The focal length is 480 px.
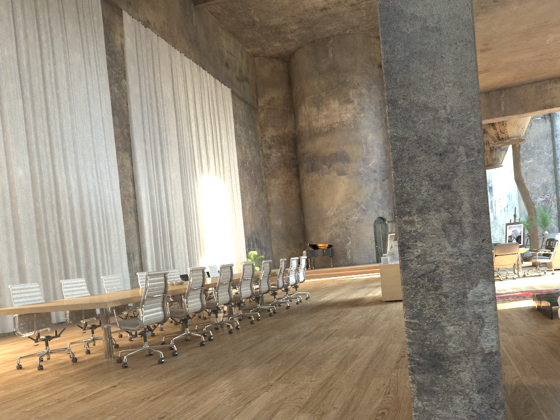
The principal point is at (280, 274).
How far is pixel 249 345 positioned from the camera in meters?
5.93

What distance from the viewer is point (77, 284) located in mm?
6885

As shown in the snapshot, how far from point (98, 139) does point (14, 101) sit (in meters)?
2.58

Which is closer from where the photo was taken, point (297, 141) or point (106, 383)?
point (106, 383)

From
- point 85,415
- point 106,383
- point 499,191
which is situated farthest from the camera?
point 499,191

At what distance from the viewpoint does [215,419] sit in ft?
10.5

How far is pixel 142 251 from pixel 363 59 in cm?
1588

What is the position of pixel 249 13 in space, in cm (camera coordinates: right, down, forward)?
(-132, -1116, 2055)

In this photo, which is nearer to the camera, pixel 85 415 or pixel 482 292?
pixel 482 292

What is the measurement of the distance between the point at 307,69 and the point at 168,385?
2295 centimetres

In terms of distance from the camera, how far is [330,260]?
955 inches

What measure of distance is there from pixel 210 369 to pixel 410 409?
90.8 inches

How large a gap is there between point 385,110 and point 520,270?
49.0ft

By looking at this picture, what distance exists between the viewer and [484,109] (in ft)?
30.5

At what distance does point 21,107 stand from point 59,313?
14.8 ft

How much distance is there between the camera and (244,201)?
72.8 feet

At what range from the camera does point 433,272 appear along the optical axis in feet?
8.00

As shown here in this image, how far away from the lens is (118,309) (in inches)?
298

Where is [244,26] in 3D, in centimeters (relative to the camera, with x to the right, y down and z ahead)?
(-159, -1118, 2162)

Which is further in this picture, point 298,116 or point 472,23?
point 298,116

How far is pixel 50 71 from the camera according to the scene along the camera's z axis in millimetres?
11103

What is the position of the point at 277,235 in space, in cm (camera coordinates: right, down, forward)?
(-13, -206, 2532)

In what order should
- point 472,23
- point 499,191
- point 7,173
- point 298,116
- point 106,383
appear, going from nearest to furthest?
point 472,23
point 106,383
point 7,173
point 499,191
point 298,116
